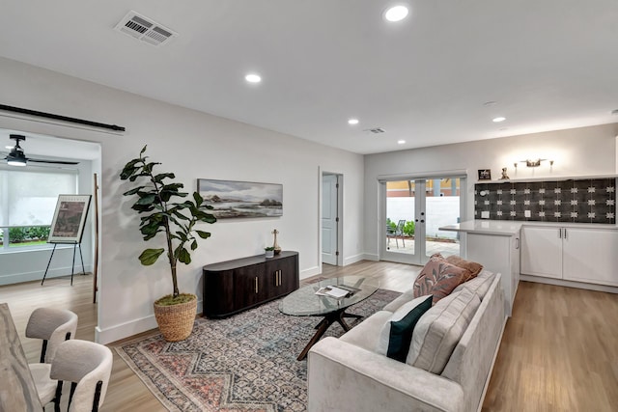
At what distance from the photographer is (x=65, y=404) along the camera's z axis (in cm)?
198

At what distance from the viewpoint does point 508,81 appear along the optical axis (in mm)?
2773

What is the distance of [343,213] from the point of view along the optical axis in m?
6.28

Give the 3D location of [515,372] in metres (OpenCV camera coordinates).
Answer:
(1.73, 1.40, 2.33)

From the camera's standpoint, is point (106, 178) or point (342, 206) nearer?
point (106, 178)

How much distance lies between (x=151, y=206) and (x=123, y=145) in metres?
0.74

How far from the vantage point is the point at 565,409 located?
191 centimetres

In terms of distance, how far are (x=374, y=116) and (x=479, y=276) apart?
2437mm

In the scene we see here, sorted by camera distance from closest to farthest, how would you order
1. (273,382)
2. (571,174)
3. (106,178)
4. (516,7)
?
(516,7), (273,382), (106,178), (571,174)

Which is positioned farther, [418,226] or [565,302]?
[418,226]

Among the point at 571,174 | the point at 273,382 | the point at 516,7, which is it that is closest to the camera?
the point at 516,7

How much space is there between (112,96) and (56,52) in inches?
26.2

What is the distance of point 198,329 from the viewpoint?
10.3 feet

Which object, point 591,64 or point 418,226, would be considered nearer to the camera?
point 591,64

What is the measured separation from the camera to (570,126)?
4469mm

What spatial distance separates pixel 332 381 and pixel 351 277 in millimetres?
2231

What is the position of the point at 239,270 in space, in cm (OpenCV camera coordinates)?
(-90, 84, 361)

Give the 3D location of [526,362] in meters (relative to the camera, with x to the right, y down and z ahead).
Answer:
(1.94, 1.40, 2.48)

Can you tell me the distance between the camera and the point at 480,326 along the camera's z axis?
1673 mm

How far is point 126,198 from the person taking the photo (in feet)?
9.77

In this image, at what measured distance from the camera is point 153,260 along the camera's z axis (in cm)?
282

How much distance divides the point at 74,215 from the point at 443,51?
623 centimetres

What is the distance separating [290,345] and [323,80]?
8.75 ft
